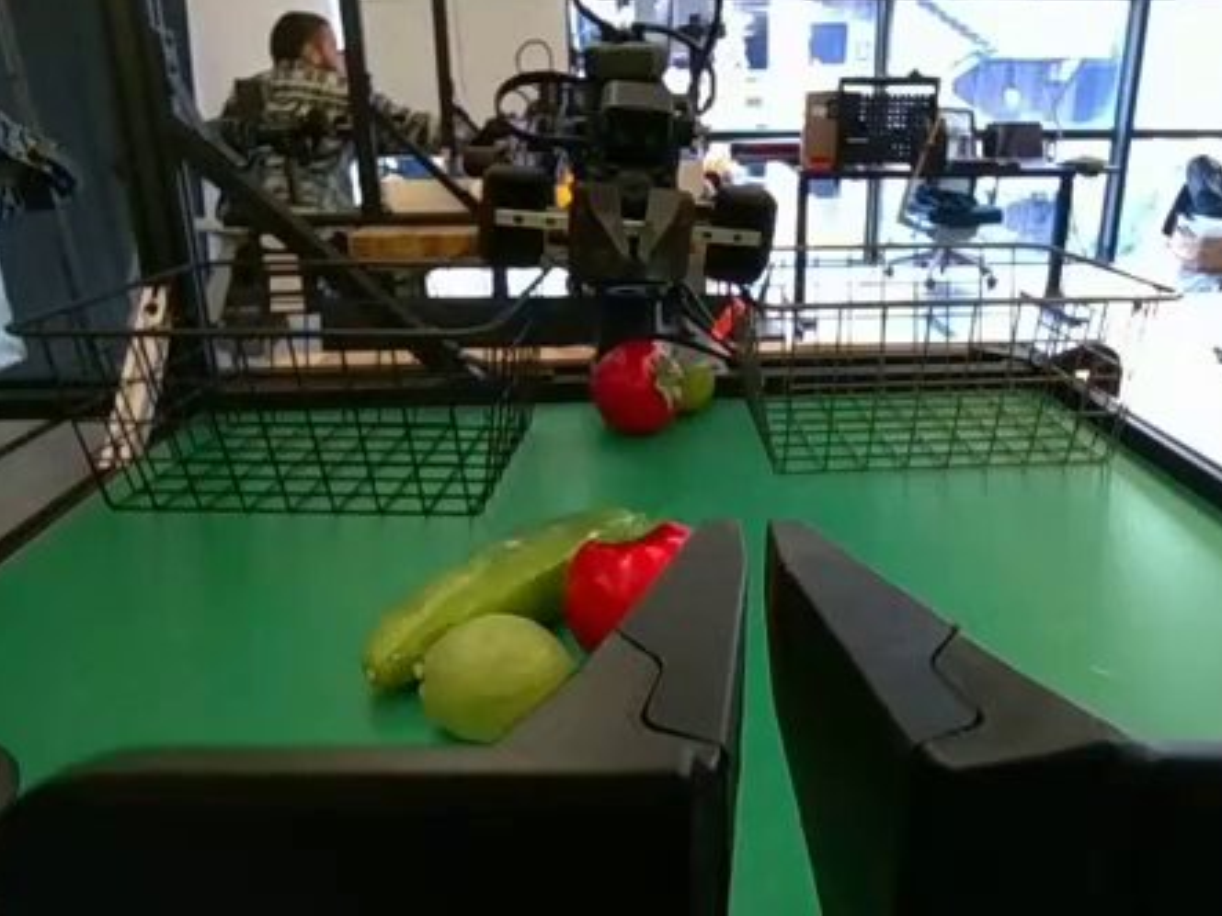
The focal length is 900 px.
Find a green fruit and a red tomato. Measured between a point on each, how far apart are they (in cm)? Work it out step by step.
Green fruit: pixel (497, 666), depth ≈ 35.4 cm
Red tomato: pixel (613, 572), depth ≈ 37.6 cm
Offset across the image ≈ 5.5 cm
Depth offset = 37.6 - 35.4 = 2.2 cm
Total distance = sqrt(offset across the image^2 + depth offset^2) = sqrt(5.5^2 + 2.2^2) = 5.9 cm
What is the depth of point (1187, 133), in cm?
397.2
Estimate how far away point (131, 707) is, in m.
0.387
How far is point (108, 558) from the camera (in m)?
0.516
